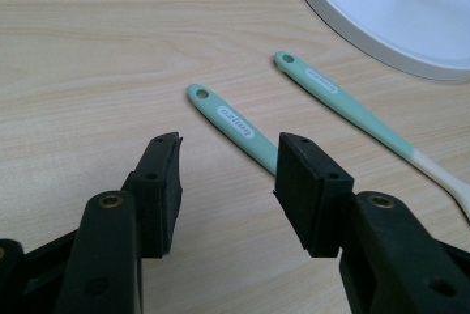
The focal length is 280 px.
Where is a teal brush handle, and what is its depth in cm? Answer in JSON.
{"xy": [230, 121], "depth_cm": 15.3}
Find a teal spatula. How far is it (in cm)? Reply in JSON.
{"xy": [345, 104], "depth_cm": 17.9}
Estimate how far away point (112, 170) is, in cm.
13.5
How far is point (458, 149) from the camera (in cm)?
19.6
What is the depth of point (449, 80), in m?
0.226
